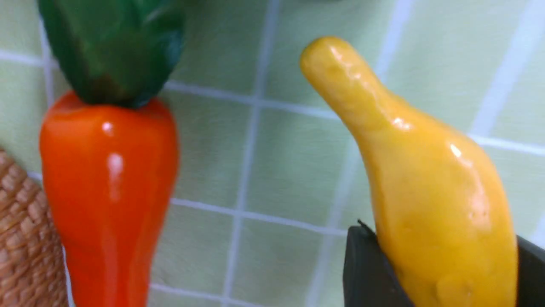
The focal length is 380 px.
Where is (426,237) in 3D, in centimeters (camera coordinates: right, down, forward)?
(3.1, 1.6, 8.1)

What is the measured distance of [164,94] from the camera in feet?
0.449

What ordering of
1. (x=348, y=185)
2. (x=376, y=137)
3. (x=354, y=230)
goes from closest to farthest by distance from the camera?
(x=376, y=137), (x=354, y=230), (x=348, y=185)

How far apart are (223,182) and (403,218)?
8.0cm

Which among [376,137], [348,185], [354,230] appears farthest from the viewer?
[348,185]

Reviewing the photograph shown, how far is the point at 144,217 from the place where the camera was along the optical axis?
0.122 m

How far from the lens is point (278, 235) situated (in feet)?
0.498

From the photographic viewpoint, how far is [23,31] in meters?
0.136

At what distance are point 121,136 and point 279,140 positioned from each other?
0.176 feet

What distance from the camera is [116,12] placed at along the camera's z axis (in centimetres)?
8.8

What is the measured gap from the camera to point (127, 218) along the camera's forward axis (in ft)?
0.389

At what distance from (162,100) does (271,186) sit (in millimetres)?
50

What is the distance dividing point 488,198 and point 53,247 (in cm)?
16.1

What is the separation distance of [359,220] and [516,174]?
5.4 centimetres

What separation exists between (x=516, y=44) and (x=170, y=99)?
111 millimetres

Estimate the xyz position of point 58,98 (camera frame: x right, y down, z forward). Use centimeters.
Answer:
(-8.0, -2.2, 14.3)

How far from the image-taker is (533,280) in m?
0.089

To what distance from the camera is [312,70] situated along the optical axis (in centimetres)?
8.8

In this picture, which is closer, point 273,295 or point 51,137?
point 51,137

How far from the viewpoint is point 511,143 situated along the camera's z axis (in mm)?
124

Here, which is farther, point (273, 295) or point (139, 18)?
point (273, 295)

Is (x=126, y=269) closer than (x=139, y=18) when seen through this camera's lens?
No

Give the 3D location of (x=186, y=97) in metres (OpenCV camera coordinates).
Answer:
(-0.031, -0.022, 0.136)
